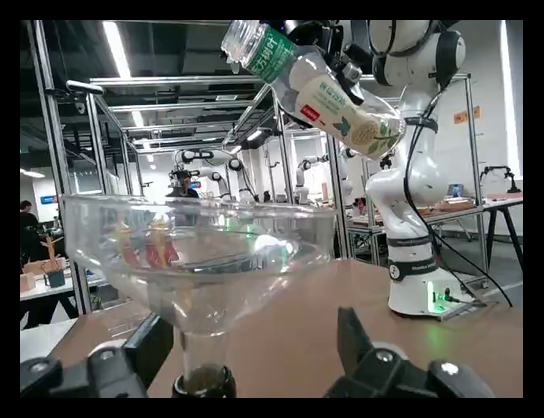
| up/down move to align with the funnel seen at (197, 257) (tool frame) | 4.1 cm up |
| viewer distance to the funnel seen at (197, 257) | 10.7 cm |
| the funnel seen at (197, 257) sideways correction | 1.7 cm left |
